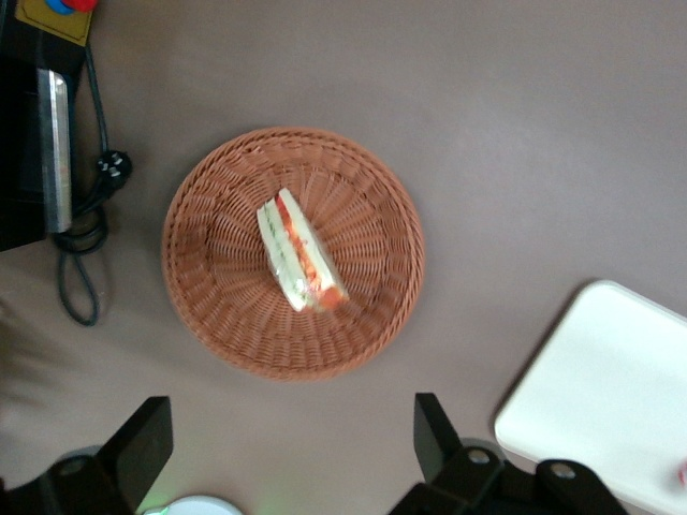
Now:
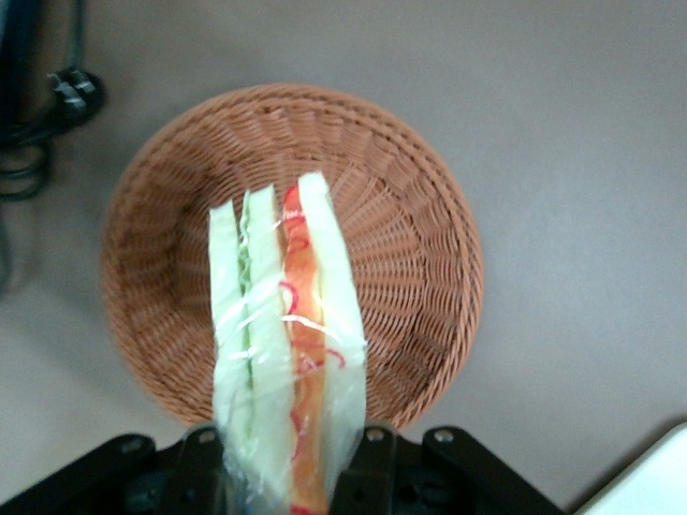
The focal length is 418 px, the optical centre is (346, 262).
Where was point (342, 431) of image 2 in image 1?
moved
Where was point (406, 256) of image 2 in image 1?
[367, 222]
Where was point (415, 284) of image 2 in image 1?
[379, 239]
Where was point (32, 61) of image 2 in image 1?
[75, 153]
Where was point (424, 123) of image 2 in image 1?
[357, 127]
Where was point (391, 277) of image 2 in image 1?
[361, 238]
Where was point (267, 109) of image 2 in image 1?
[250, 149]
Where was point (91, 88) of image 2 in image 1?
[123, 162]
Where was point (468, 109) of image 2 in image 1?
[384, 110]
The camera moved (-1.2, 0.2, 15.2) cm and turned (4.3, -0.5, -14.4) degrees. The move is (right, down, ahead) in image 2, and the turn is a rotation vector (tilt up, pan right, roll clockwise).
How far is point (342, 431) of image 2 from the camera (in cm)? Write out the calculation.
In image 1: it moved, so can't triangulate
Depth by eye ≈ 11.2 cm
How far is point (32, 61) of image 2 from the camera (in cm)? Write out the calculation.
In image 1: (75, 153)
Lens distortion: small
Without the rotation = (75, 153) rotated by (-4.3, 0.5, 14.4) degrees = (117, 125)
Shift in x = 117 − 32 = 85 px
Pixels from centre = 117 − 346 = -229 px
Depth = (focal length × move right − pixels from centre × move ahead) ÷ shift = (418 × (-1.2) − (-229) × 15.2) ÷ 85 = (-501.6 − (-3480.8)) ÷ 85 = 2979.2 ÷ 85 = 35.0 cm
